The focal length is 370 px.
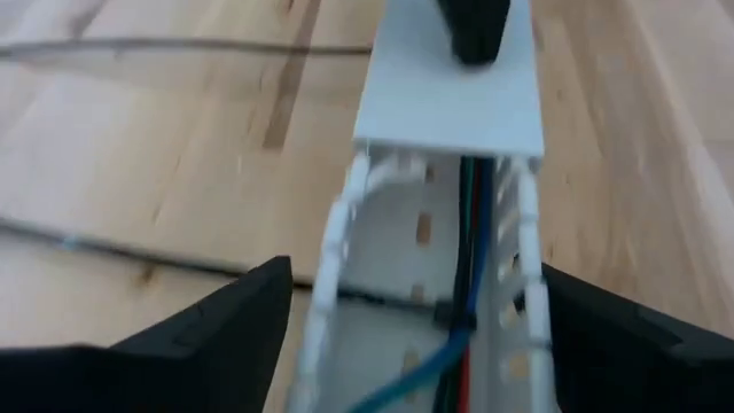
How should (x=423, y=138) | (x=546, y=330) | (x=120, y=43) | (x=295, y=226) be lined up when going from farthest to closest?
(x=120, y=43)
(x=295, y=226)
(x=423, y=138)
(x=546, y=330)

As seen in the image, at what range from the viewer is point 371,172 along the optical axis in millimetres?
118

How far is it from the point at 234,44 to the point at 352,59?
66mm

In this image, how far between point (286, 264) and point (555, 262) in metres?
0.10

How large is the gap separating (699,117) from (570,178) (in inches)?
3.06

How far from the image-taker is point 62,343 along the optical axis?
125mm

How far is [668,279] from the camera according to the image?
0.445ft

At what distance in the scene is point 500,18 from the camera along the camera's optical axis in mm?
122

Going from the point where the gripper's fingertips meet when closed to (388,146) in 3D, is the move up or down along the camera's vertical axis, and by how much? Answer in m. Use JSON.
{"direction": "up", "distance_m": 0.039}

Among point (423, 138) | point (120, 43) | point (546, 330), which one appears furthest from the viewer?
point (120, 43)

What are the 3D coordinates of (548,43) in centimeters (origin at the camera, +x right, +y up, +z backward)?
(9.9, 9.2, -20.4)

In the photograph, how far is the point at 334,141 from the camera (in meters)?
0.17

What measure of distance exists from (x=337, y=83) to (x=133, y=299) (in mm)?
131

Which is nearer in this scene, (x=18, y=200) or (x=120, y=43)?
(x=18, y=200)

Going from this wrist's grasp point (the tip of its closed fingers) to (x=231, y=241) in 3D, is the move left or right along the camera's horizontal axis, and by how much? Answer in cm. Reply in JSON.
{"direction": "left", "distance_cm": 6.4}

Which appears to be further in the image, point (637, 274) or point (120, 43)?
point (120, 43)

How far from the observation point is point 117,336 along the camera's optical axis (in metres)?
0.13

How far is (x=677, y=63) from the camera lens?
0.631 ft

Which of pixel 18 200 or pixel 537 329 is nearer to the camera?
pixel 537 329

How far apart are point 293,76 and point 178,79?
5.9cm

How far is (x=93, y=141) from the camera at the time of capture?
0.553 ft

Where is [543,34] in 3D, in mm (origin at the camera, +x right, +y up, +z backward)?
(97, 99, -208)

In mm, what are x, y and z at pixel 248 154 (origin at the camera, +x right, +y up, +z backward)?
(-54, 25, -165)

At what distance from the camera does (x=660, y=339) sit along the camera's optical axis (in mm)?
61

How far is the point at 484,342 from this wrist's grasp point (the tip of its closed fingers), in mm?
36

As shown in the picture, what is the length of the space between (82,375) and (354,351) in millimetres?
95

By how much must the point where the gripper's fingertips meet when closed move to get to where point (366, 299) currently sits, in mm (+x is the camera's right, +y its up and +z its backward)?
(-11, -13, -22)
